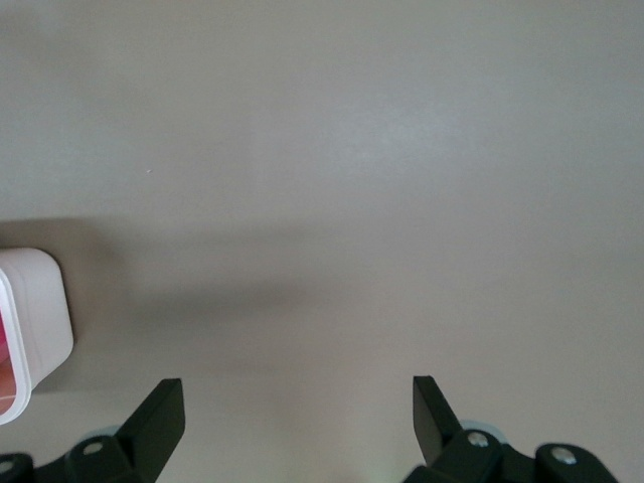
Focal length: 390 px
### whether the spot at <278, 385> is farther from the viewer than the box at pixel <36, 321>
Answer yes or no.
Yes

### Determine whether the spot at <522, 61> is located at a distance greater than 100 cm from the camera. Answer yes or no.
No

